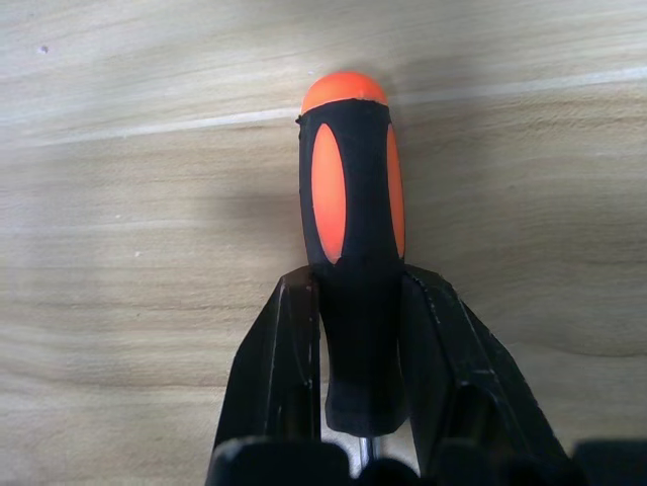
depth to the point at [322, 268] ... 9 centimetres.
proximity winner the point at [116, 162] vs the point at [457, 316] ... The point at [457, 316].
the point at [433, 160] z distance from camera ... 11 centimetres.
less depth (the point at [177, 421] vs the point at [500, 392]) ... The point at [500, 392].
